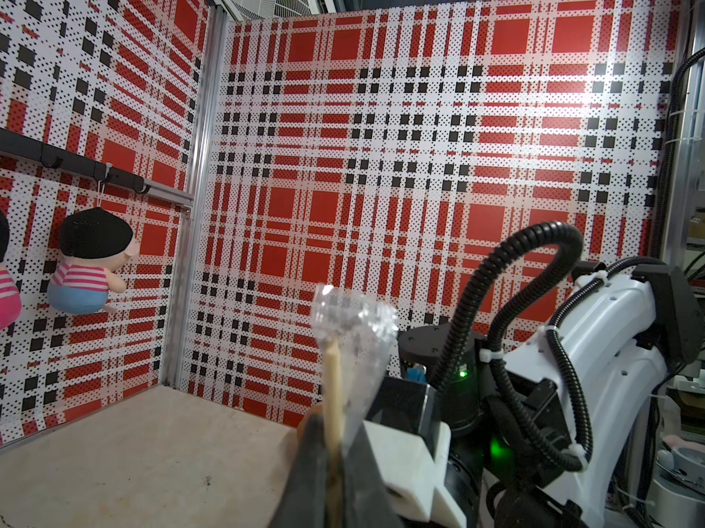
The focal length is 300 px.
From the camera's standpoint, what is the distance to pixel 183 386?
0.777m

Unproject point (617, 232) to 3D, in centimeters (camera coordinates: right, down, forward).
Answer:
(50.3, -5.6, 60.6)

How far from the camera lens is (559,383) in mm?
282

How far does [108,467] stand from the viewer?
17.13 inches

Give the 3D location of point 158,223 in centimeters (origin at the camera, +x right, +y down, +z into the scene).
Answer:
(-47.1, -9.2, 68.9)

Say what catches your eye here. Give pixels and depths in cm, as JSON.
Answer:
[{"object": "chopsticks", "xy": [333, 388], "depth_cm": 6.9}]

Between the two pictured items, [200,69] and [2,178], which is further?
[200,69]

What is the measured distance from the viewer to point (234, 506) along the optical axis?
0.419 m

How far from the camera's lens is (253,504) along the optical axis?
16.84 inches

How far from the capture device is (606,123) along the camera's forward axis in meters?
0.615

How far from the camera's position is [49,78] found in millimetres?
443

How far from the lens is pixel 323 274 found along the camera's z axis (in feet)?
2.338

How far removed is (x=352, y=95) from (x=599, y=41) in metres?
0.498

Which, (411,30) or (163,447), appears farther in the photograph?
(411,30)

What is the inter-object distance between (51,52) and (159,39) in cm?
23.8

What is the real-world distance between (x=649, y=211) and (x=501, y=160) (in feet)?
0.893

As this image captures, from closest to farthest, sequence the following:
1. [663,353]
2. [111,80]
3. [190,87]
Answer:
[663,353] < [111,80] < [190,87]

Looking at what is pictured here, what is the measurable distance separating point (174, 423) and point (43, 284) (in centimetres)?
33.5
